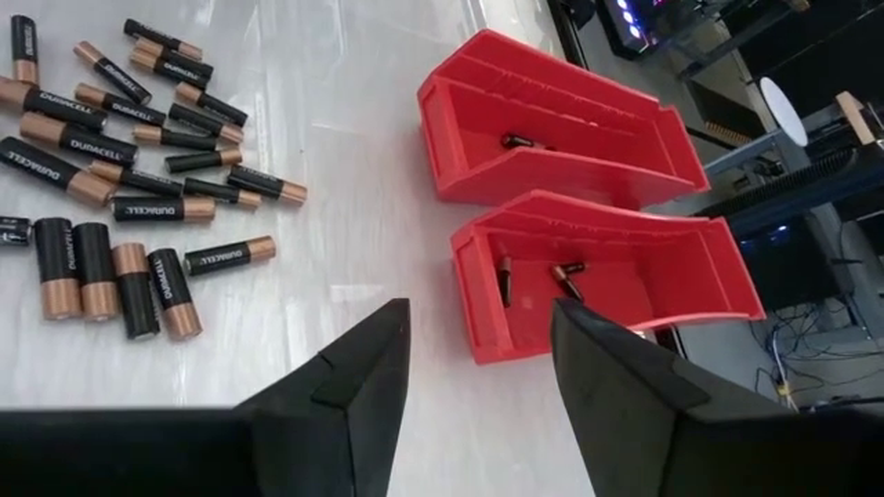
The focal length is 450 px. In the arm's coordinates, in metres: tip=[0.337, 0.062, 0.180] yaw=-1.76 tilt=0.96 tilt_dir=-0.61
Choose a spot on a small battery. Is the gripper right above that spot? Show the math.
Small battery: pixel (213, 260)
Spot straight below the gripper: (291, 409)
Gap right in the picture ≈ -0.059 m
Gap up in the picture ≈ 0.073 m
Picture right, in the arm's axes = (cos(yaw), sin(yaw)) = (cos(-1.76), sin(-1.76)) = (-0.188, -0.982)
Picture up, in the arm's axes = (-sin(yaw), cos(yaw)) = (0.982, -0.188)
Move = gap right * picture right + gap up * picture up = -0.059 * (-0.188, -0.982) + 0.073 * (0.982, -0.188) = (0.083, 0.044) m
Goal = tip + move = (0.337, 0.062) + (0.083, 0.044) = (0.420, 0.106) m
Length of the move = sqrt(0.083^2 + 0.044^2) = 0.094 m
Lined up (within 0.02 m)? 0.094 >= 0.02, so no
